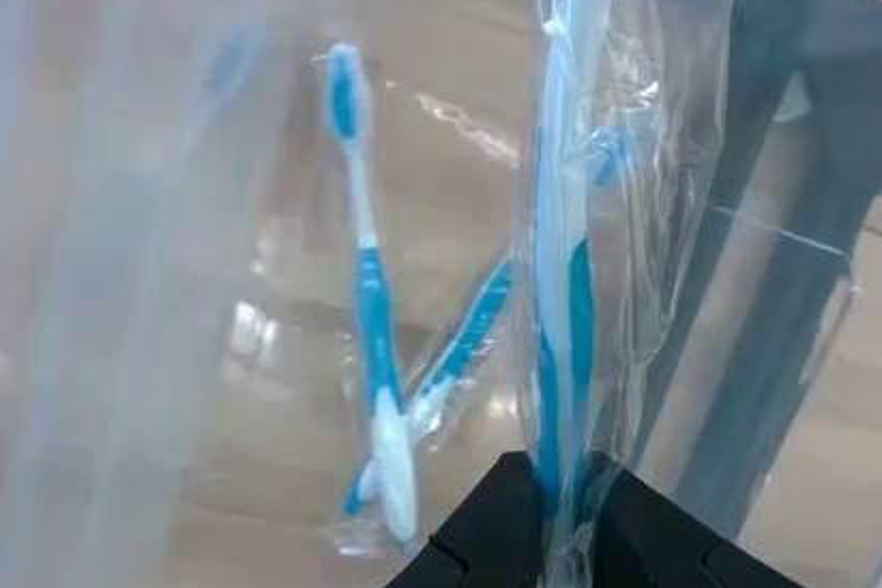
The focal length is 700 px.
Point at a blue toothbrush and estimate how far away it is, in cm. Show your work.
Location: (389, 438)
Edges: (340, 43), (404, 544)
Apparent span = √((404 − 340)² + (544 − 43)²) = 505 px
Physical span ≈ 18.2 cm
Distance = focal length × physical span / apparent span = 700 × 18.2 / 505 = 25.2 cm
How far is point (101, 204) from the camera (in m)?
0.227
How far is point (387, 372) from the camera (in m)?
0.257
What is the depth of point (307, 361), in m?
0.259
